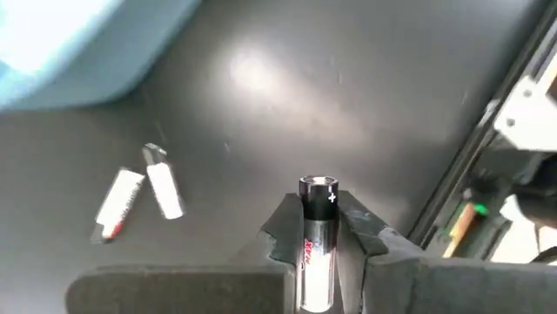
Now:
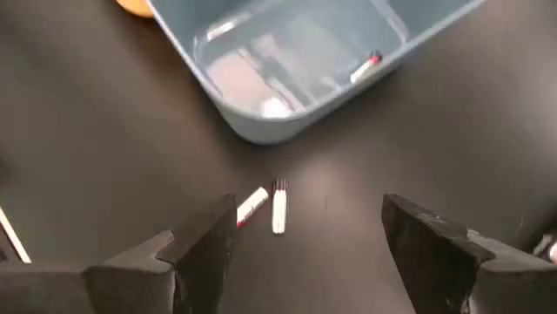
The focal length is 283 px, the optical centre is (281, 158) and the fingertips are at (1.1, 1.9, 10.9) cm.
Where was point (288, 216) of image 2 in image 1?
[182, 188]
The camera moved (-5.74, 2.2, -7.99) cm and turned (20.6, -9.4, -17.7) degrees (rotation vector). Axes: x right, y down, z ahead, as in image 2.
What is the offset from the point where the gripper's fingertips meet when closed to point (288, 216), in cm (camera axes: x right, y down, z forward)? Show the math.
Same point in image 1: (182, 188)
Lens distortion: small
With the camera's turn undone = (182, 188) rotated by (-20.6, 9.4, 17.7) degrees = (205, 267)
Parallax in x = 205 − 288 = -83 px
Pixels from centre = 205 − 281 = -76 px
Depth = (focal length × move right − pixels from centre × move ahead) ÷ parallax = (283 × (-5.74) − (-76) × (-7.99)) ÷ (-83) = (-1624.42 − 607.24) ÷ (-83) = -2231.66 ÷ (-83) = 26.9 cm
Right of the camera = (x − centre x) × depth ÷ focal length = (288 − 281) × 26.9 ÷ 283 = 0.7 cm
Down from the camera = (y − centre y) × depth ÷ focal length = (216 − 158) × 26.9 ÷ 283 = 5.5 cm
From the fingertips = (right, down, depth) − fingertips = (0.7, 5.5, 26.9) − (1.1, 1.9, 10.9) = (-0.4, 3.6, 16.0) cm
Between the fingers? no
